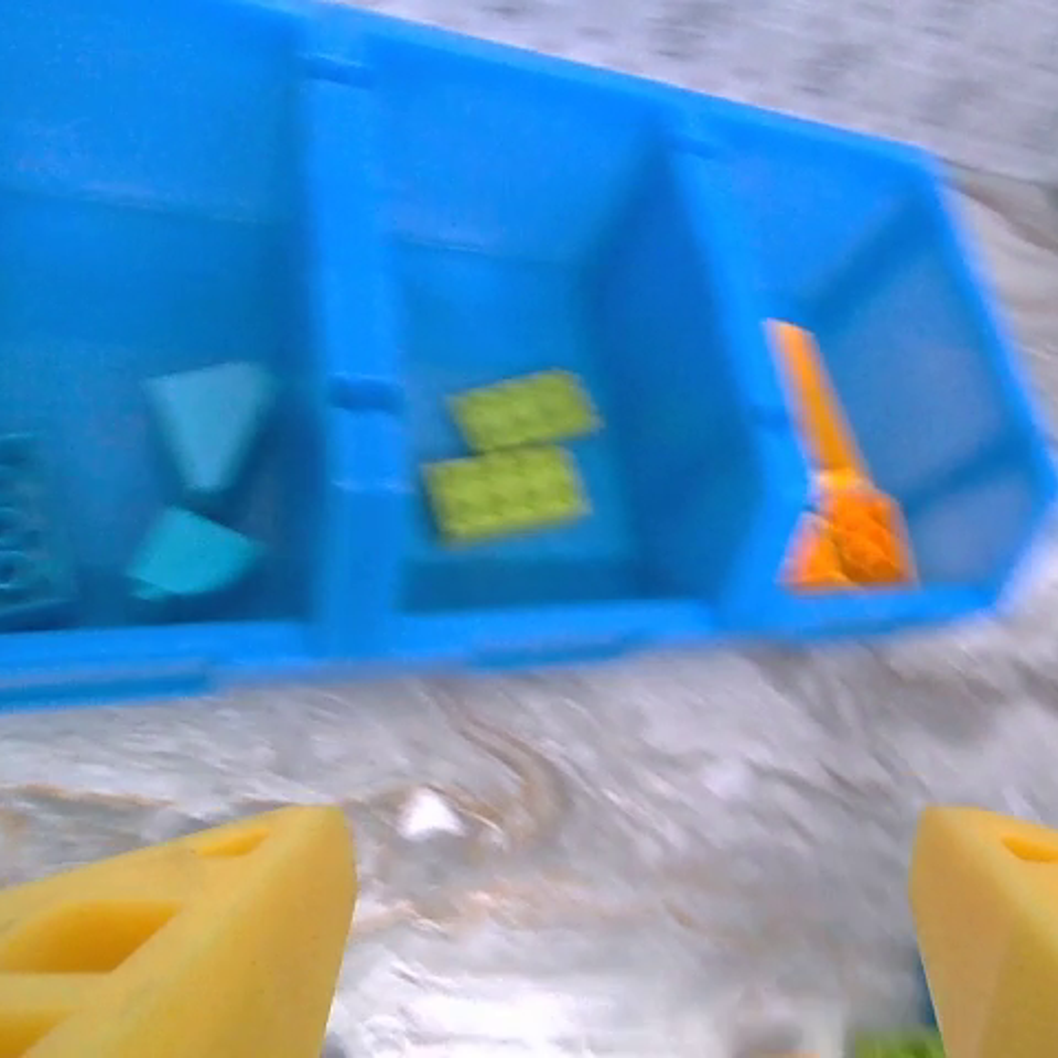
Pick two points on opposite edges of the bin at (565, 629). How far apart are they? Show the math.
Actual size ≈ 24.6 cm
Edge pixels: (484, 42), (484, 664)
Size in the image = 664 − 42 = 622 px
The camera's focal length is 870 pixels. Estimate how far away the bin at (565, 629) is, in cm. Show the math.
Distance from the camera = focal length × actual size ÷ size in the image = 870 × 24.6 ÷ 622 = 34.4 cm
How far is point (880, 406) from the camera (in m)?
0.470
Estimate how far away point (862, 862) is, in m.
0.394
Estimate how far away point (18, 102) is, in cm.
31.6
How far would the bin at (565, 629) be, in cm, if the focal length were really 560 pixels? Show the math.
Distance from the camera = focal length × actual size ÷ size in the image = 560 × 24.6 ÷ 622 = 22.1 cm
